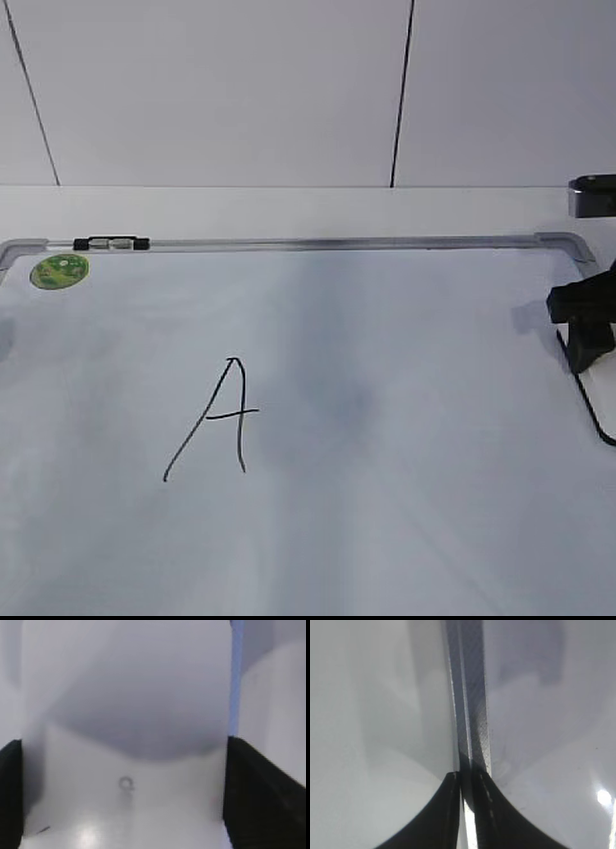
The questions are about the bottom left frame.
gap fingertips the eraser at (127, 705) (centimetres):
2.4
